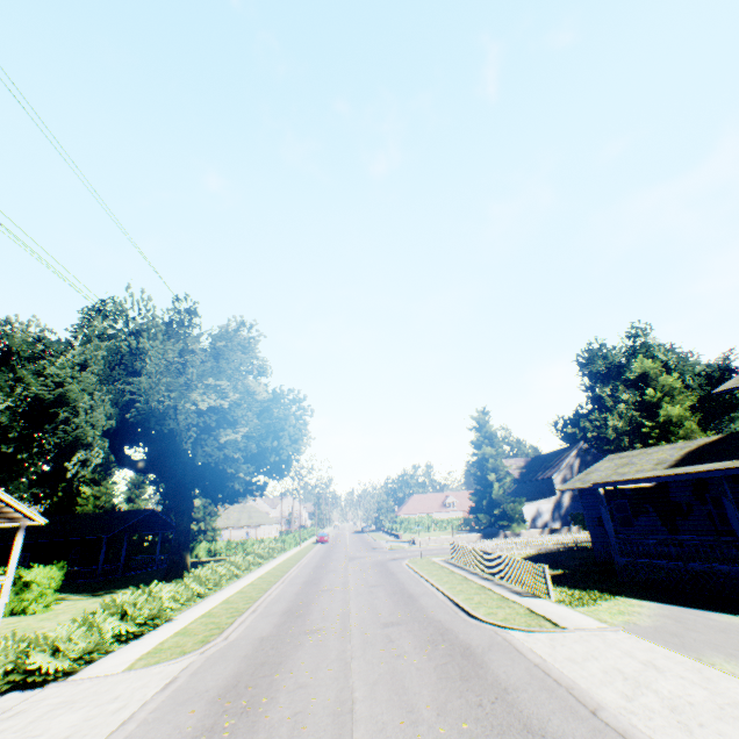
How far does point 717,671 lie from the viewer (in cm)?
802

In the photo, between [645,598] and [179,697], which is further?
[645,598]

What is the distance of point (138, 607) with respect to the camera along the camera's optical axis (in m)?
14.3

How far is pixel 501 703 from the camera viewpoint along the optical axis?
730cm

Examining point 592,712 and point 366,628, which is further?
point 366,628

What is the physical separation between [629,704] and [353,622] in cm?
930

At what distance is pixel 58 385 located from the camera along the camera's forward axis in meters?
26.1

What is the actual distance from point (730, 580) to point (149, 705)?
19167mm

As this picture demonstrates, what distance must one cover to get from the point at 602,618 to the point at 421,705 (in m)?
7.90

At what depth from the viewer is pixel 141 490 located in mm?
51889

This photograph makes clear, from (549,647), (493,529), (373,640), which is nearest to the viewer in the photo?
(549,647)

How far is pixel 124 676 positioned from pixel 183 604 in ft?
29.0

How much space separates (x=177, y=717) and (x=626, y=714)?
8.67m

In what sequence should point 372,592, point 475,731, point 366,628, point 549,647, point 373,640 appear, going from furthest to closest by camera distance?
point 372,592
point 366,628
point 373,640
point 549,647
point 475,731

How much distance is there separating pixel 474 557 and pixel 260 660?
54.2ft

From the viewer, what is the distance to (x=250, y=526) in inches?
2856

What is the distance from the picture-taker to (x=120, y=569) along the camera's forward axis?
110ft

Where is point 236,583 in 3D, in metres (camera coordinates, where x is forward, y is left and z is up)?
(24.15, 8.66, -14.01)

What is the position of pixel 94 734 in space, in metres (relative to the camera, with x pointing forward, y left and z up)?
(7.20, 5.34, -7.11)

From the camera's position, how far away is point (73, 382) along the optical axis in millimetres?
23823

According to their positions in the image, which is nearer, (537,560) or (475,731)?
(475,731)

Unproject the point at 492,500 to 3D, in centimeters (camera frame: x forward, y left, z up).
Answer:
(4521, -1491, -1602)

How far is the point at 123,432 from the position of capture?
27017mm
